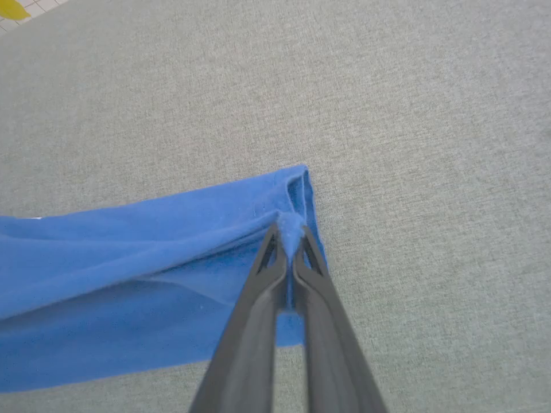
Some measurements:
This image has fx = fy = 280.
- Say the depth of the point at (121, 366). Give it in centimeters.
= 17.4
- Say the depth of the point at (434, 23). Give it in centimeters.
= 19.4
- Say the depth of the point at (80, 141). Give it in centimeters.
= 23.0
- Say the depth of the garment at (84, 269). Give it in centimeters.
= 16.8
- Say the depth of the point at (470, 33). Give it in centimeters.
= 18.6
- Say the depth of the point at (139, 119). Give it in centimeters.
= 22.2
